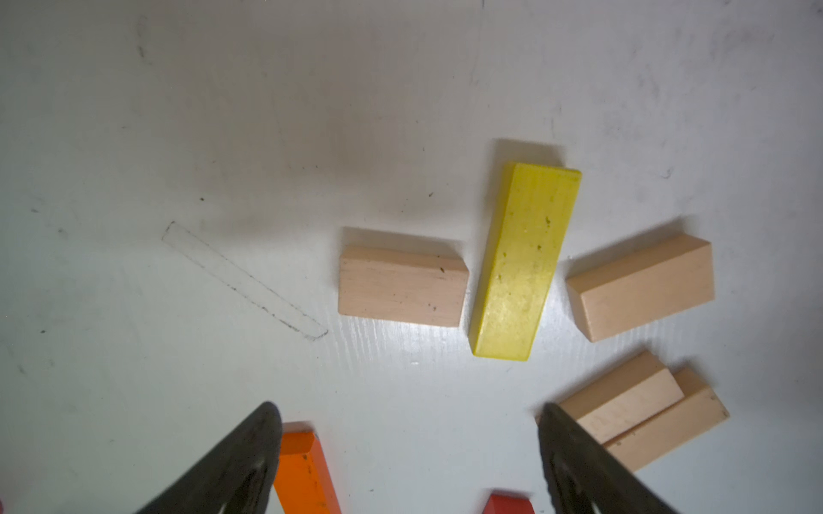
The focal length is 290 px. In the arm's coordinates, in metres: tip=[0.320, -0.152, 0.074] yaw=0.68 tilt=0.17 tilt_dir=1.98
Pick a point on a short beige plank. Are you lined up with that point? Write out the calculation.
Short beige plank: at (403, 288)
Going straight down, the gripper lands at: (404, 320)
Offset right in the picture ≈ 0.000 m
Offset up in the picture ≈ 0.023 m
Picture right, in the arm's axes = (cos(yaw), sin(yaw)) = (cos(0.68), sin(0.68)) = (0.778, 0.629)
Picture up, in the arm's axes = (-sin(yaw), cos(yaw)) = (-0.629, 0.778)
Move = offset right × picture right + offset up × picture up = 0.000 × (0.778, 0.629) + 0.023 × (-0.629, 0.778) = (-0.014, 0.018) m
Target = tip + move = (0.320, -0.152) + (-0.014, 0.018) = (0.306, -0.134) m
Distance to move = √((-0.014)² + 0.018²) = 0.023 m
Lined up (within 0.02 m)? 0.023 ≥ 0.02, so no
